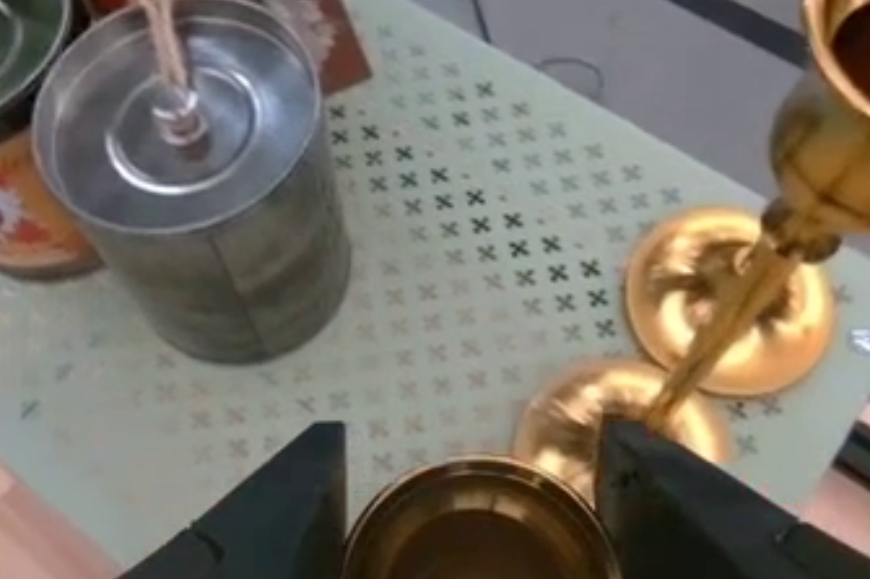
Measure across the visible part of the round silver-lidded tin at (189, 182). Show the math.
Actual size ≈ 6.7 cm
Edges: (69, 207), (329, 155)
Apparent size = sqrt((329 - 69)^2 + (207 - 155)^2) = 265 px
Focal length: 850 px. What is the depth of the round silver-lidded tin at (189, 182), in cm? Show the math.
Distance from the camera = focal length * actual size / apparent size = 850 * 6.7 / 265 = 21.5 cm
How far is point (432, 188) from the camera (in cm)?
30.7
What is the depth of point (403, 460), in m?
0.272
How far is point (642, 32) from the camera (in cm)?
150.5
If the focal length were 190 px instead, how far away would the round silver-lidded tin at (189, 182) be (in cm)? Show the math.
Distance from the camera = focal length * actual size / apparent size = 190 * 6.7 / 265 = 4.8 cm
